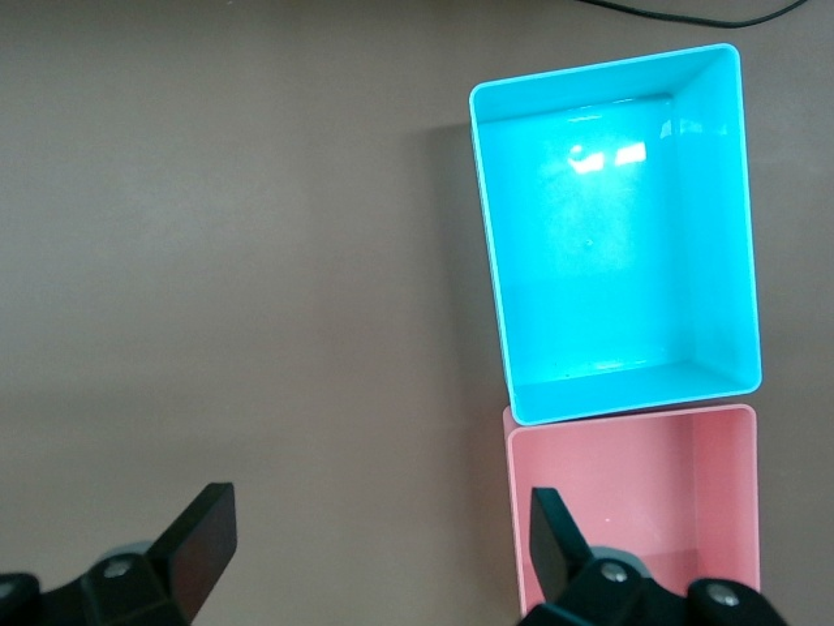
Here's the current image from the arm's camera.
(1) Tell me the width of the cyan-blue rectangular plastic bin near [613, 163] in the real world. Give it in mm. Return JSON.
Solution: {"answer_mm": 251}
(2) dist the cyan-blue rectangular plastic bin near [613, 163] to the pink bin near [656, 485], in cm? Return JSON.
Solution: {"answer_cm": 38}
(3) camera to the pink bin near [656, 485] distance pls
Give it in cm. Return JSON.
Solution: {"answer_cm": 59}
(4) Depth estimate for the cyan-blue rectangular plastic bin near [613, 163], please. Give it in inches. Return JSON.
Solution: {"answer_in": 22}
